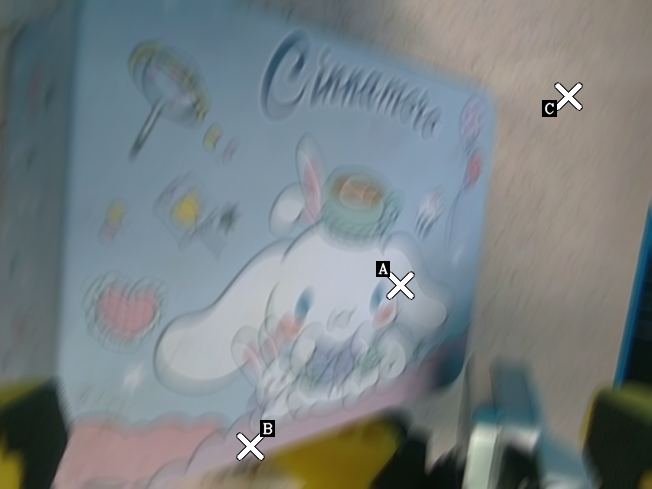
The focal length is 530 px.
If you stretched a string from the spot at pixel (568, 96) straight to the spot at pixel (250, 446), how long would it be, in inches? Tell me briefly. Looks like 16.4 inches.
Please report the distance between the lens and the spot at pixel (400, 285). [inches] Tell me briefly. Maybe 7.7 inches.
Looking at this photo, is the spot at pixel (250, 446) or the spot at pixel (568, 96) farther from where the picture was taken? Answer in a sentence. The spot at pixel (568, 96) is the farther one.
